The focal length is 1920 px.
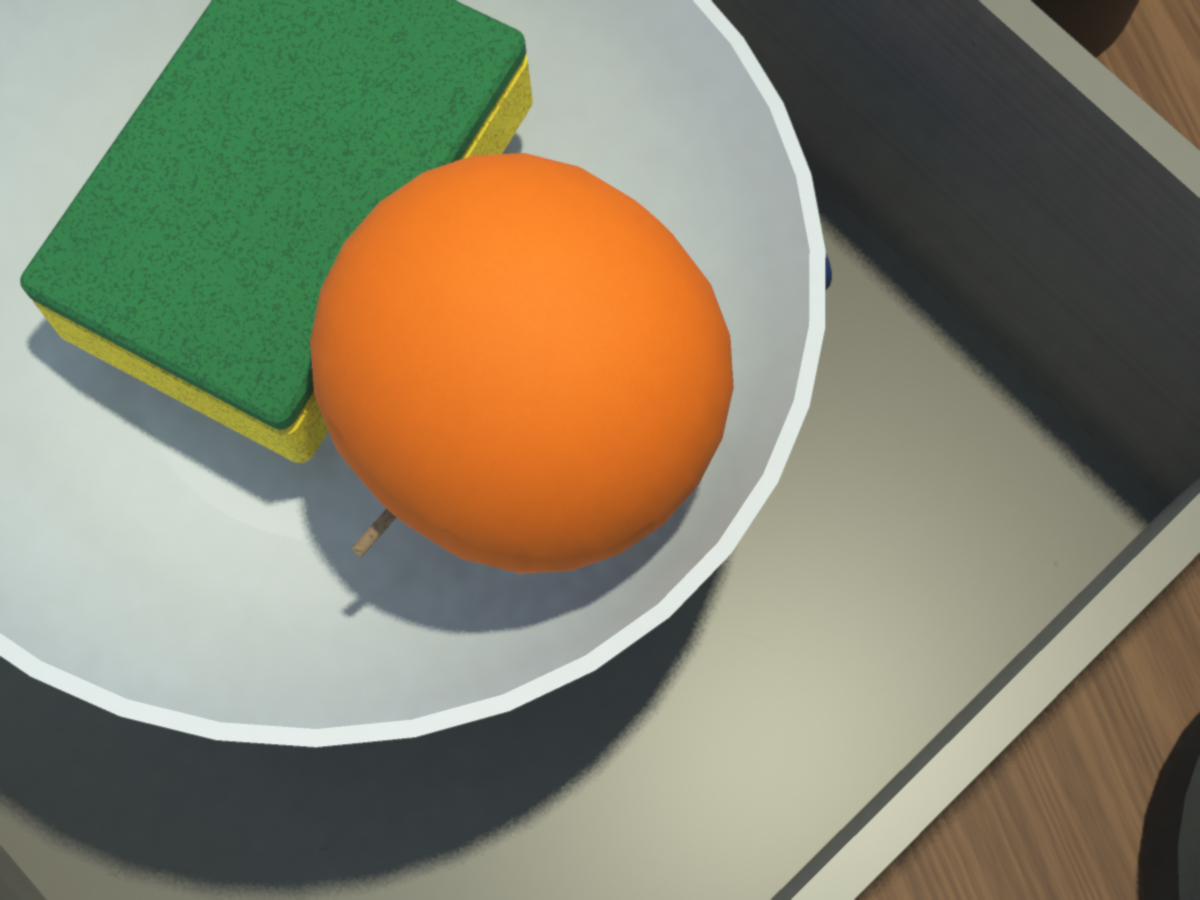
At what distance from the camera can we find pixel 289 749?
17.03 inches

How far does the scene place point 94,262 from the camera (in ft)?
1.183

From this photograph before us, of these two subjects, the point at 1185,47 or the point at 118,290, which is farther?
the point at 1185,47

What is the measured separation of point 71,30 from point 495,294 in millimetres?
139

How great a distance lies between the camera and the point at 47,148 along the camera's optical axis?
1.297 ft

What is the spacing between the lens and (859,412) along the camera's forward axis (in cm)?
45.5

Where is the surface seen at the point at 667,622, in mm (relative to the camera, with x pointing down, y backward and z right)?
(40, -441, 15)

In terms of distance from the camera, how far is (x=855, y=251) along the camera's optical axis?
467mm

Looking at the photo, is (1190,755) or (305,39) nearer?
(305,39)

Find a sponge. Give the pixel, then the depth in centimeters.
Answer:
[266,192], 36.4 centimeters

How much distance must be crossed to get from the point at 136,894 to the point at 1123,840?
220 mm

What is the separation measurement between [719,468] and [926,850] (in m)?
0.119

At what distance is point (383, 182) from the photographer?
36.4 centimetres

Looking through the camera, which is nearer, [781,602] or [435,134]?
[435,134]

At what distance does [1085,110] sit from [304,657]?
17.7 cm

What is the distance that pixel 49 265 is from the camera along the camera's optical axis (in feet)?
1.183

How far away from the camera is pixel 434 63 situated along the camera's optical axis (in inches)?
14.64

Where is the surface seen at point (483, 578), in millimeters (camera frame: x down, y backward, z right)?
(25, -381, -23)
